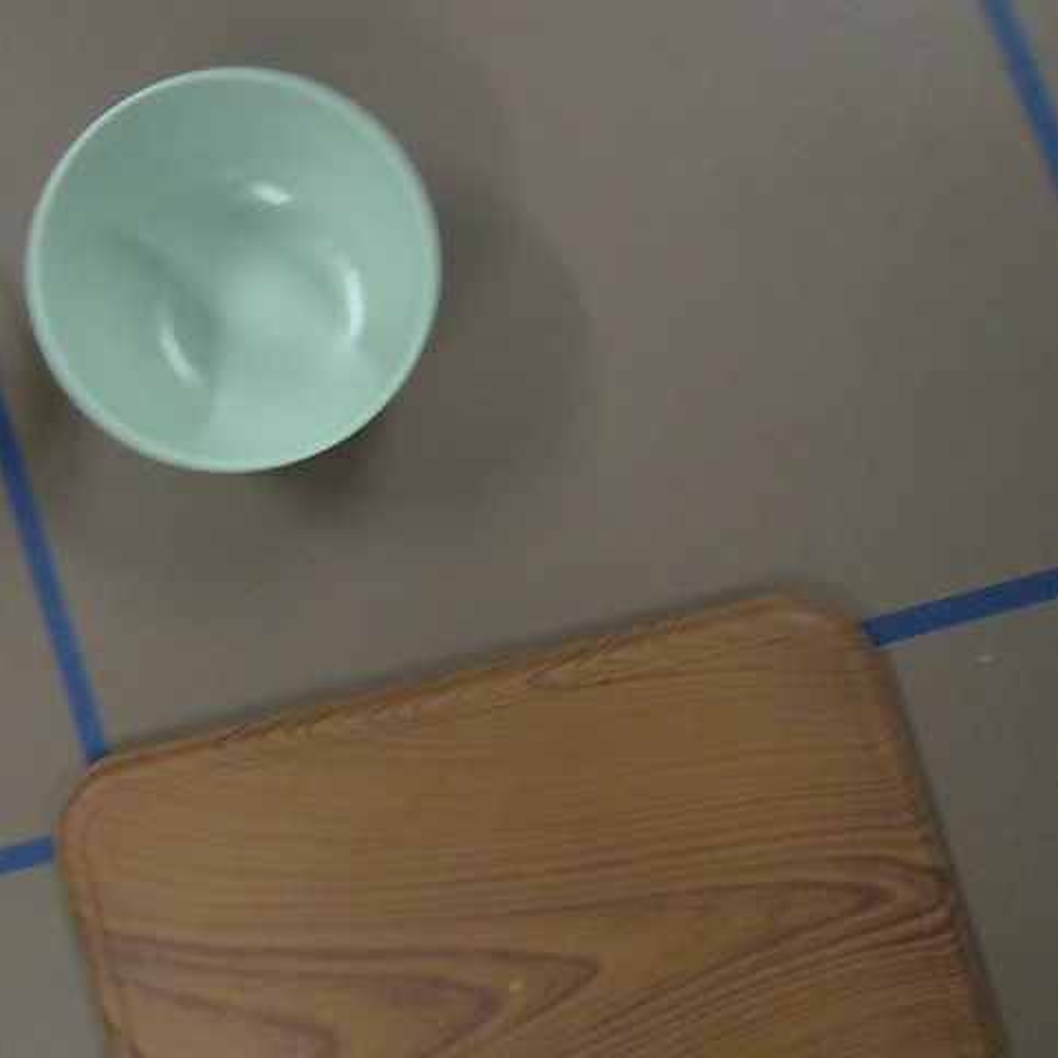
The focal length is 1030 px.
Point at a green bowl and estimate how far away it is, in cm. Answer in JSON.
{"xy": [232, 281], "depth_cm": 38.2}
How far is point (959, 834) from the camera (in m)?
0.35
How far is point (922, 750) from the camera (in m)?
0.35
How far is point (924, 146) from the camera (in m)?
0.36
